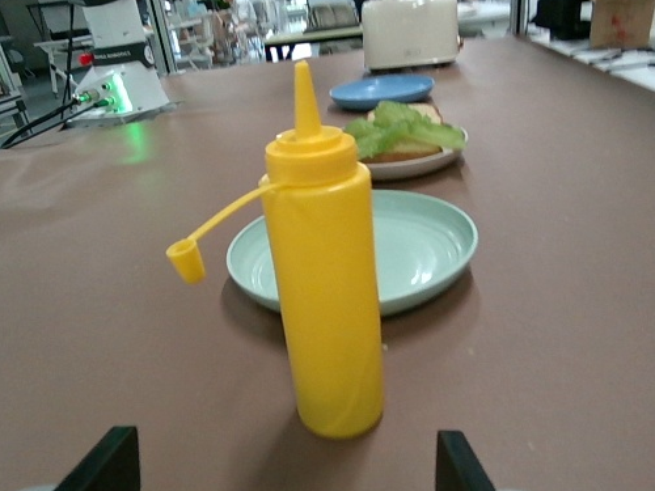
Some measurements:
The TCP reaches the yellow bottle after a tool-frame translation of 0.3in right, 3.2in up and 1.3in forward.
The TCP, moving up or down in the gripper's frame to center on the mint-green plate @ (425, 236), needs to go 1.7in up.
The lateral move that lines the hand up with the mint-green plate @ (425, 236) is 3.8in right.
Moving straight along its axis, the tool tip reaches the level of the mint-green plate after 10.6in.
